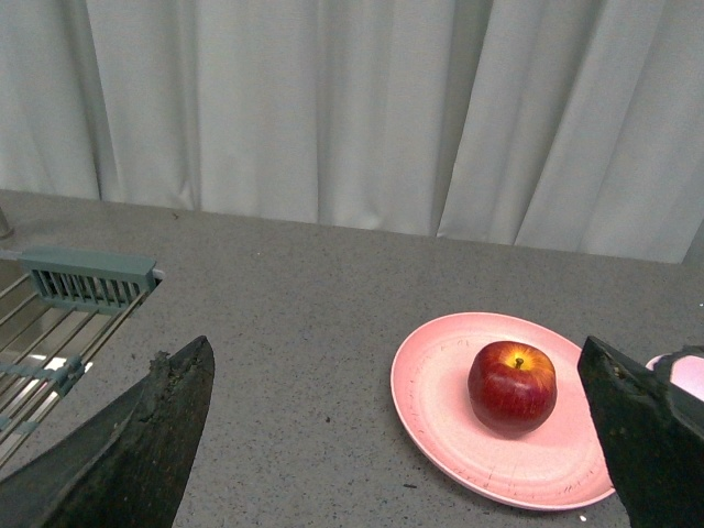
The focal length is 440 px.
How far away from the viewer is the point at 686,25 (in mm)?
534

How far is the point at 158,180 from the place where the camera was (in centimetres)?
74.5

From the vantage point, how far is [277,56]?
23.69 inches

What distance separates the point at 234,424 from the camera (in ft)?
1.332

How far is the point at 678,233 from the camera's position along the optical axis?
2.218 feet

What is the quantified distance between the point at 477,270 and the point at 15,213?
76.1 cm

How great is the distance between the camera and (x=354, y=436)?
0.401m

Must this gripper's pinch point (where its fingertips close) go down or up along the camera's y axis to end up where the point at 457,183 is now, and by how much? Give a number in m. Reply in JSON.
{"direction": "up", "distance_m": 0.149}

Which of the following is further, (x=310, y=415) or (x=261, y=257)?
(x=261, y=257)

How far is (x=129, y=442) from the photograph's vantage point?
6.8 centimetres

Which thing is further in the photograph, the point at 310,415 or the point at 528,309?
the point at 528,309

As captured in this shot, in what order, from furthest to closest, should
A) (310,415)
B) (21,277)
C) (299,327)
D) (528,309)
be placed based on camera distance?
(21,277) → (528,309) → (299,327) → (310,415)

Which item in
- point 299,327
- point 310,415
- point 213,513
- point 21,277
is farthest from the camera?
point 21,277

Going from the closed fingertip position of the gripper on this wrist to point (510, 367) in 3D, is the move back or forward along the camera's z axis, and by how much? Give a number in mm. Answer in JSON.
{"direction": "forward", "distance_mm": 277}

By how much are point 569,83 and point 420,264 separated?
0.315 m

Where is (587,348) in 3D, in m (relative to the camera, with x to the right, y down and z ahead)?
(0.052, 0.017, 0.096)

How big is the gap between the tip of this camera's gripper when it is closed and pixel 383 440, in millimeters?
326

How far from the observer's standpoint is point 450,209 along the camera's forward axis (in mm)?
688

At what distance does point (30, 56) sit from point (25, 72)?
28 millimetres

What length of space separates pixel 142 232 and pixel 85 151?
0.194 metres

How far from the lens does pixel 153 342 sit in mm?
494

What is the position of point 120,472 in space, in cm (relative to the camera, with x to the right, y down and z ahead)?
(-3.5, 3.1, 6.6)

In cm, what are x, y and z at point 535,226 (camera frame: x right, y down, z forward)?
(29.0, -7.0, 69.0)

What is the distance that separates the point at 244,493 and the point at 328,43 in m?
0.551

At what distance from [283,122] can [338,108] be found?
0.085 m

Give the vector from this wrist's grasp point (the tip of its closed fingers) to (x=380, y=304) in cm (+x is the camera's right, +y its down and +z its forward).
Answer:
(2.7, 2.5, 46.6)

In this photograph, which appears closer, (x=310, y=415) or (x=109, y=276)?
(x=310, y=415)
